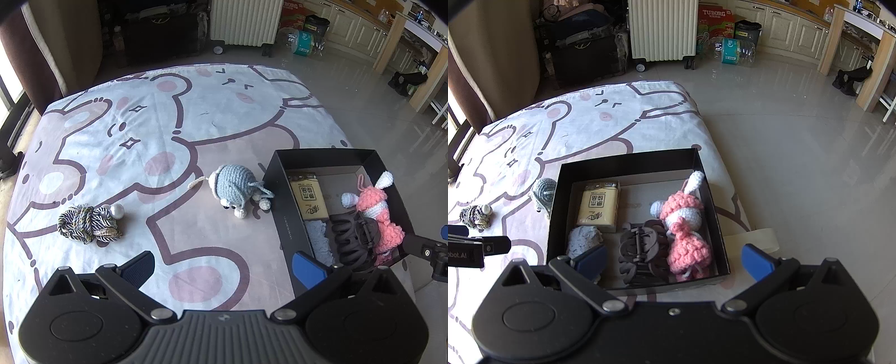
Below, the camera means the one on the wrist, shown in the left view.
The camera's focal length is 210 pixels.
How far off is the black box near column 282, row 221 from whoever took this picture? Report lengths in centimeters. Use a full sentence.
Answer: The camera sees the black box near column 282, row 221 at a depth of 24 cm.
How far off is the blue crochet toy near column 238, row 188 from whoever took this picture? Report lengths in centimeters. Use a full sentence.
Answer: The camera sees the blue crochet toy near column 238, row 188 at a depth of 23 cm.
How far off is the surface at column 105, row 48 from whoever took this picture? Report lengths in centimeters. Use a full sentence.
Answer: The camera sees the surface at column 105, row 48 at a depth of 69 cm.
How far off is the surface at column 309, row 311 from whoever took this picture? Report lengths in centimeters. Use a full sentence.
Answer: The camera sees the surface at column 309, row 311 at a depth of 6 cm.
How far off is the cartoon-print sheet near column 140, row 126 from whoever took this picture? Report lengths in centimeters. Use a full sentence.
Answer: The camera sees the cartoon-print sheet near column 140, row 126 at a depth of 33 cm.
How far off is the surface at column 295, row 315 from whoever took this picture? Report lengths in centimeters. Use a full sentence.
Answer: The camera sees the surface at column 295, row 315 at a depth of 6 cm.
